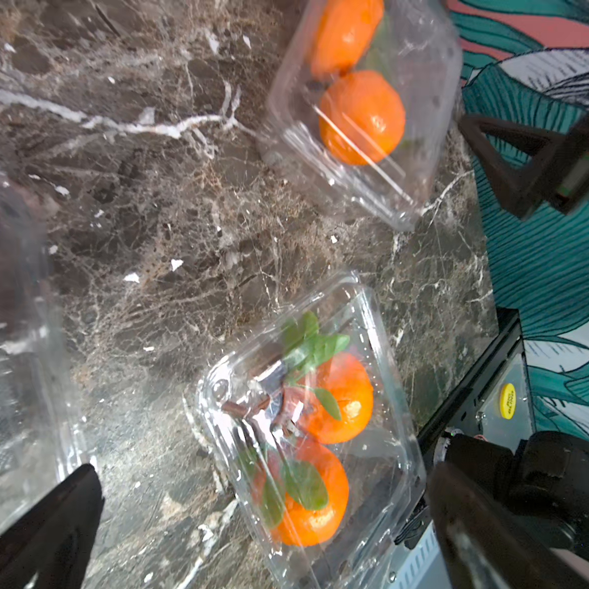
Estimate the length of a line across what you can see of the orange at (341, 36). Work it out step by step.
True size ≈ 3.8 cm
Opposite edges: (317, 29), (368, 45)
Apparent size = √((368 - 317)² + (45 - 29)²) = 53 px
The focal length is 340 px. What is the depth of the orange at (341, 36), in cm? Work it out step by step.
Depth = focal length × true size / apparent size = 340 × 3.8 / 53 = 24.4 cm
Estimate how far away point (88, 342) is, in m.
0.180
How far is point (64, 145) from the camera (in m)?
0.174
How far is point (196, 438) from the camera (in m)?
0.216
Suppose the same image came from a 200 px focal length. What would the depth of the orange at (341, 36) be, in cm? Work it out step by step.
Depth = focal length × true size / apparent size = 200 × 3.8 / 53 = 14.3 cm
